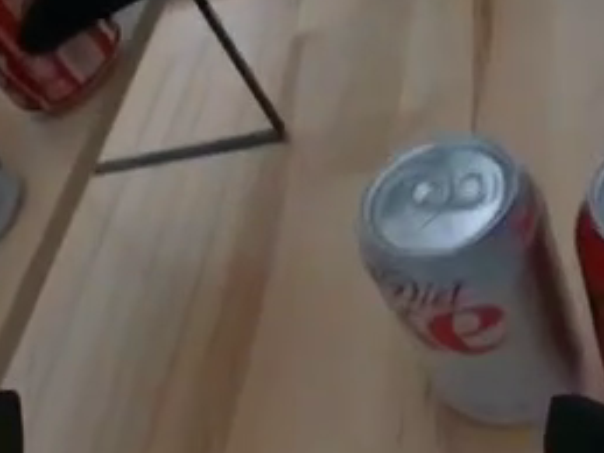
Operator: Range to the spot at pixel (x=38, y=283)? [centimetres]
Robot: About 29.9 centimetres from the camera.
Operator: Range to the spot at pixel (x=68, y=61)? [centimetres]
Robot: About 34.3 centimetres from the camera.
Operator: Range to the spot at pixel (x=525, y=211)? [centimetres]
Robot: About 26.1 centimetres from the camera.
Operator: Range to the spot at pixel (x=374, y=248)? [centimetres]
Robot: About 26.7 centimetres from the camera.
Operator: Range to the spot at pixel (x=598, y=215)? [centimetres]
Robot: About 24.1 centimetres from the camera.
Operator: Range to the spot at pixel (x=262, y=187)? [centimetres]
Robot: About 50.2 centimetres from the camera.
